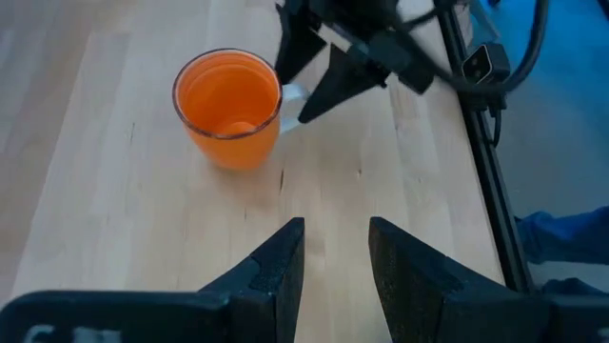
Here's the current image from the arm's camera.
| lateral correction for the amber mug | Left |
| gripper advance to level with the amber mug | 22 centimeters |
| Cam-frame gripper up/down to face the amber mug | Up |
